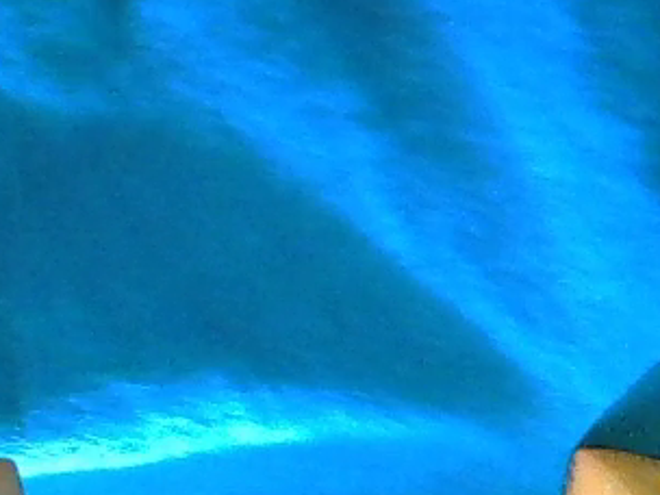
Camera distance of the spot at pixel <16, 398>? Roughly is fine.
The camera is 11 centimetres from the spot at pixel <16, 398>.
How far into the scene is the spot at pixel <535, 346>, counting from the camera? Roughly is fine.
Depth: 9 centimetres.
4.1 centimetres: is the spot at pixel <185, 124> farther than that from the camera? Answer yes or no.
Yes.
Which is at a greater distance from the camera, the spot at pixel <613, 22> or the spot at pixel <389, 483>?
The spot at pixel <389, 483> sits farther back.
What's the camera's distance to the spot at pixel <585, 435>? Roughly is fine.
Somewhere near 10 centimetres.
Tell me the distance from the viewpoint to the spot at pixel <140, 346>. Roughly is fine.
The camera is 10 centimetres from the spot at pixel <140, 346>.
